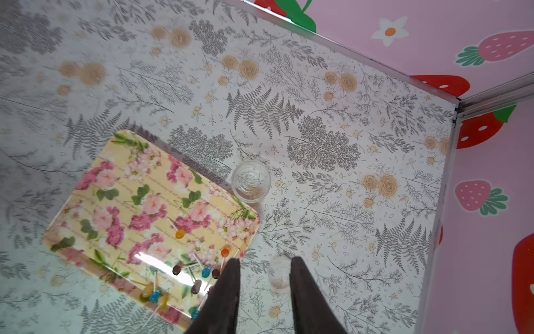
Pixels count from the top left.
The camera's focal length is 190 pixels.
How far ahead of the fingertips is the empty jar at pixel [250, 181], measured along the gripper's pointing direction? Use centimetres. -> 24.9 centimetres
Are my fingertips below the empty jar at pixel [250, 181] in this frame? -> yes
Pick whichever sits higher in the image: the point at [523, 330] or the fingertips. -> the fingertips
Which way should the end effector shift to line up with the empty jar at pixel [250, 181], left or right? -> left
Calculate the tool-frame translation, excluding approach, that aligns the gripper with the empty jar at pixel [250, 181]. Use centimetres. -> left: 2.8 centimetres; down: 10.4 centimetres
